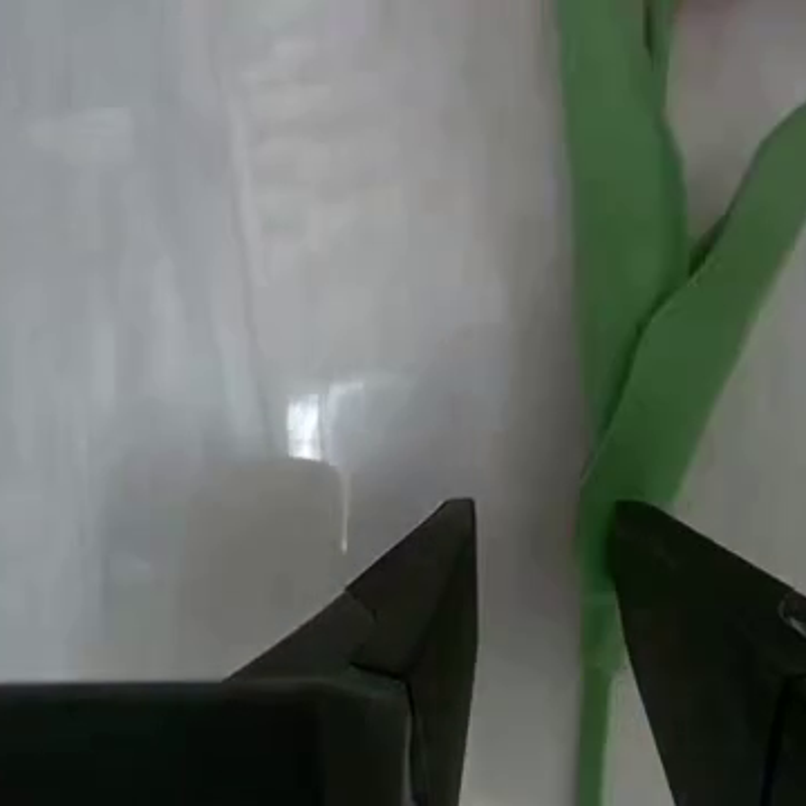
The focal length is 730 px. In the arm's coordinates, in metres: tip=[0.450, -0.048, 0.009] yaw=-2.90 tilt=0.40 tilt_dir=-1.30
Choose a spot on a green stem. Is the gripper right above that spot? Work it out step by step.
Green stem: at (596, 677)
Going straight down, the gripper lands at: (541, 527)
Error right in the image ≈ 0.009 m
Error up in the image ≈ -0.026 m
Image right, in the arm's axes = (cos(yaw), sin(yaw)) = (cos(-2.90), sin(-2.90)) = (-0.971, -0.239)
Image up, in the arm's axes = (-sin(yaw), cos(yaw)) = (0.239, -0.971)
Move = error right × image right + error up × image up = 0.009 × (-0.971, -0.239) + (-0.026) × (0.239, -0.971) = (-0.015, 0.023) m
New position = tip + move = (0.450, -0.048) + (-0.015, 0.023) = (0.435, -0.025) m
Length of the move = √((-0.015)² + 0.023²) = 0.027 m
Lined up (within 0.02 m)? 0.027 ≥ 0.02, so no
